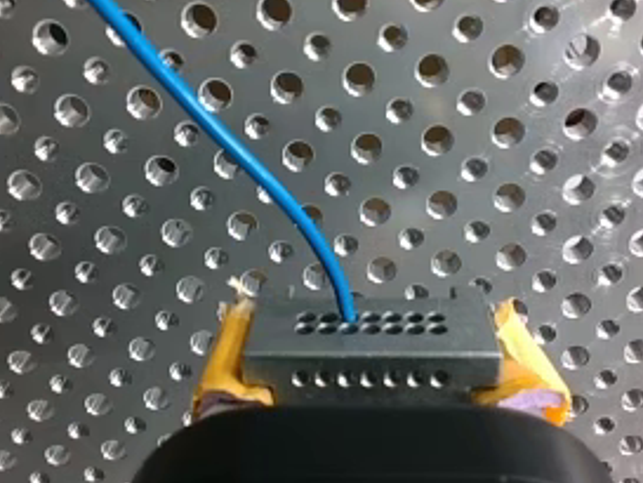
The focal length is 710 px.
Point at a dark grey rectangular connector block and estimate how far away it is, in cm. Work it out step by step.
Pixel: (418, 354)
Opposite edges: (245, 353), (497, 350)
Apparent size = sqrt((497 - 245)^2 + (353 - 350)^2) = 252 px
Real size: about 4.0 cm
Depth = focal length * real size / apparent size = 710 * 4.0 / 252 = 11.3 cm
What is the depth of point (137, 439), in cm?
24.8
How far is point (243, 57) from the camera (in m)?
0.195
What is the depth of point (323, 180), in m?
0.208
